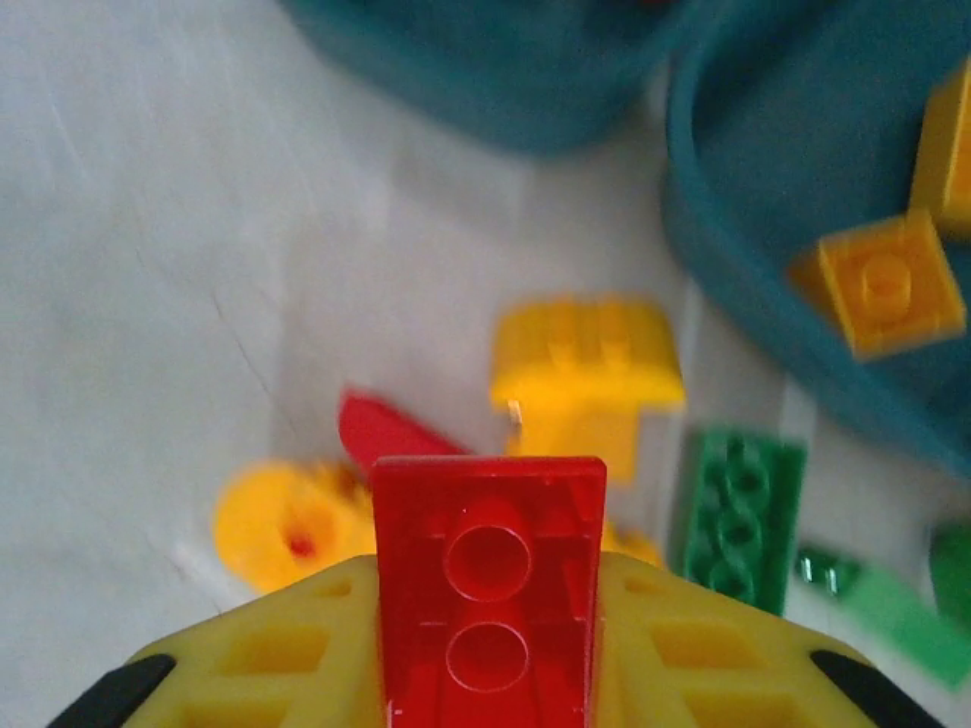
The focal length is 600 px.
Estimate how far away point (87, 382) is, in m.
0.227
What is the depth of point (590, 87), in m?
0.155
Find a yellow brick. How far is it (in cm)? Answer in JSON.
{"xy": [942, 173], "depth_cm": 18.9}
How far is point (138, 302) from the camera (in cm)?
22.9
